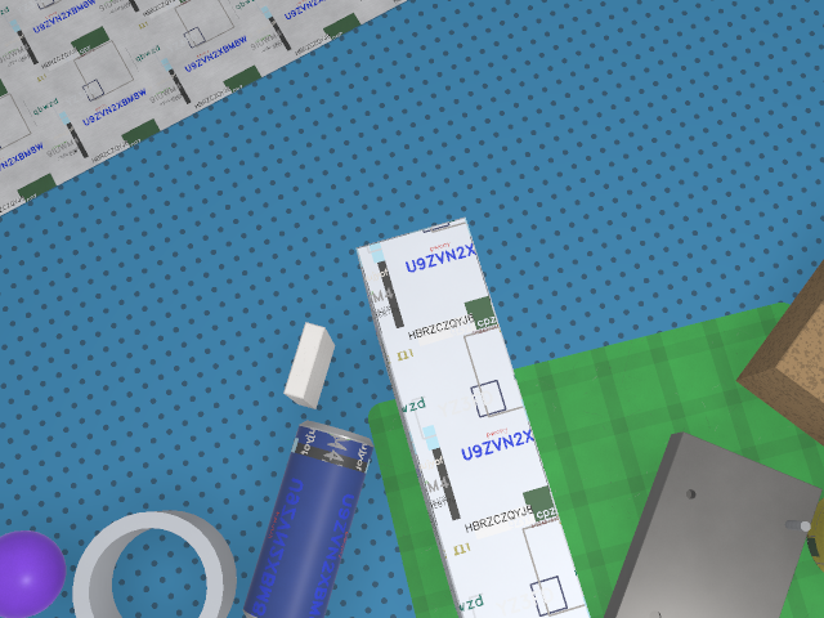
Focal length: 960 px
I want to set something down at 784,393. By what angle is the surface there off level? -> 90°
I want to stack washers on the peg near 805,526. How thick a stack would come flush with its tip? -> 3 centimeters
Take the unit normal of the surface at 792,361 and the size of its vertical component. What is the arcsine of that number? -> 89°
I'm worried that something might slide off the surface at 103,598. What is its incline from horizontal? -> 90°
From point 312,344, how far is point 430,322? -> 19 centimeters
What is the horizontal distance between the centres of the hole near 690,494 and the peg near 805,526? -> 7 centimeters
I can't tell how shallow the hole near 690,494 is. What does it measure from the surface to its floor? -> 1 centimeter
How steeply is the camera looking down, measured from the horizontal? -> 79°
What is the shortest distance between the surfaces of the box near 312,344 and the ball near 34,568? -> 18 centimeters
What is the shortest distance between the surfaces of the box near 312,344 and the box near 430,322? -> 3 centimeters
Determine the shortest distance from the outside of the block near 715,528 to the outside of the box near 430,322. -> 5 centimeters
